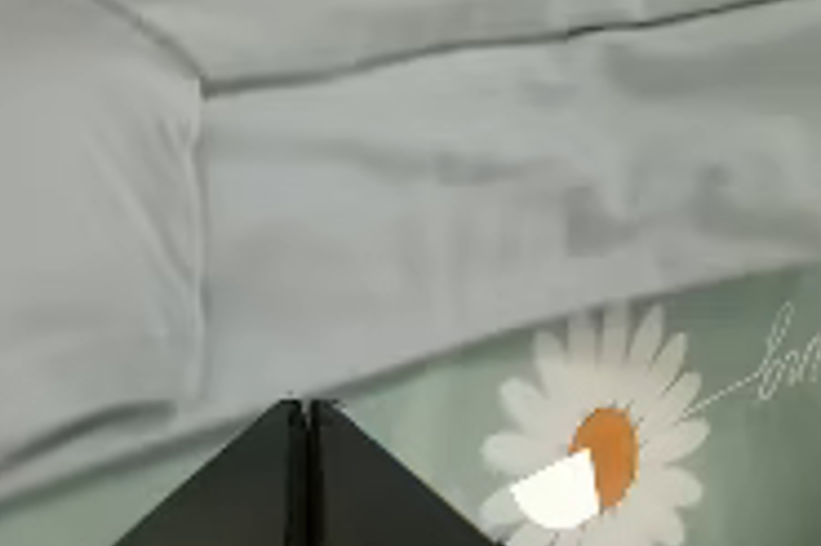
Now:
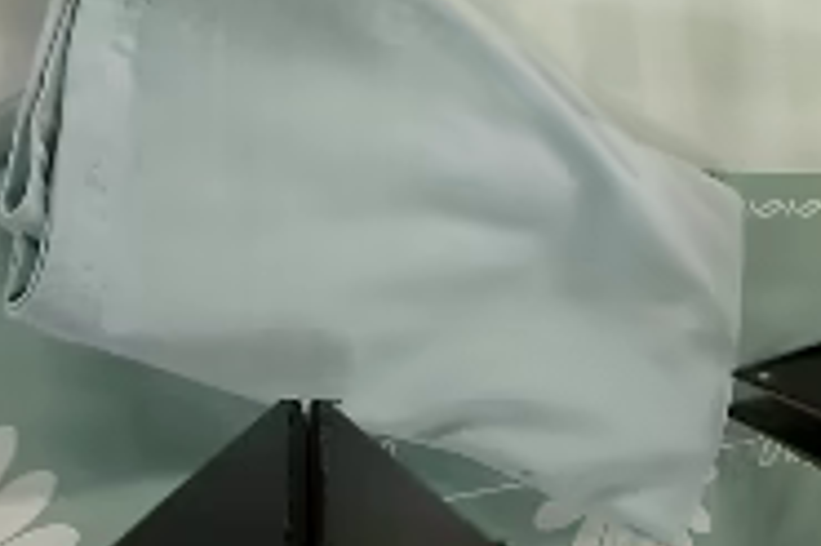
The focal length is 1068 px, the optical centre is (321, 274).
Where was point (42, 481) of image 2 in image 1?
out of view
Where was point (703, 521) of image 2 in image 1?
[692, 493]
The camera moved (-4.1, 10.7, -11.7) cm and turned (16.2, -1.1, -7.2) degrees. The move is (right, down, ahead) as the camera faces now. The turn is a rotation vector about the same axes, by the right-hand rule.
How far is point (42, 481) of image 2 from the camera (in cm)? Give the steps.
Same point in image 1: out of view, so can't triangulate
Depth by eye ≈ 33.2 cm
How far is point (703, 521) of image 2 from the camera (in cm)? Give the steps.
Same point in image 1: (692, 493)
Lens distortion: small
With the camera's turn undone = (692, 493) rotated by (-16.2, 1.1, 7.2) degrees = (705, 894)
Parallax in y = 894 - 521 = 373 px
Pixels from centre = 894 - 274 = 620 px
Depth = (focal length × move down - pixels from centre × move ahead) / parallax = (1068 × 10.7 - 620 × (-11.7)) / 373 = (11427.6 - (-7254)) / 373 = 18681.6 / 373 = 50.1 cm
